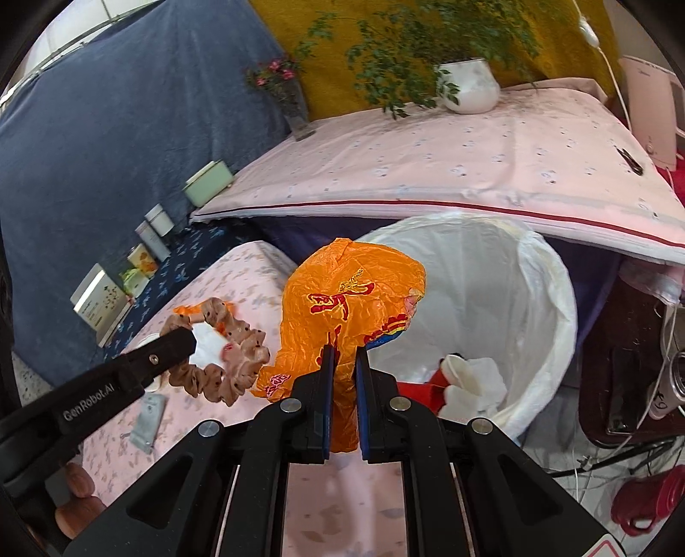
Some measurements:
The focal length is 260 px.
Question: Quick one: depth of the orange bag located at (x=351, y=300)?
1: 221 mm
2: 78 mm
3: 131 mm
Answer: 3

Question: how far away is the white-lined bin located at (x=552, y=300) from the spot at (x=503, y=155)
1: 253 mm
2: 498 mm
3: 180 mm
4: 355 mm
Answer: 1

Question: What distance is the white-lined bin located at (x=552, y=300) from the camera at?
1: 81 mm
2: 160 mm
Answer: 2

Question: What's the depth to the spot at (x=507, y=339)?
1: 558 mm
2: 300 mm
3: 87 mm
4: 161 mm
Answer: 2

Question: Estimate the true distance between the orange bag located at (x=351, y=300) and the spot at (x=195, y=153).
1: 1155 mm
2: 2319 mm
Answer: 1

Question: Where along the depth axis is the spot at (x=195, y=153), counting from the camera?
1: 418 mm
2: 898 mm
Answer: 2

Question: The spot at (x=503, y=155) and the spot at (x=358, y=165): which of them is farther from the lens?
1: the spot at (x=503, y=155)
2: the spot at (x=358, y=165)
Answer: 2

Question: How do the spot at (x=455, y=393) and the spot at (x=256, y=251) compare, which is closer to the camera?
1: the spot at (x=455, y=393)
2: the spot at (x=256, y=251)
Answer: 1

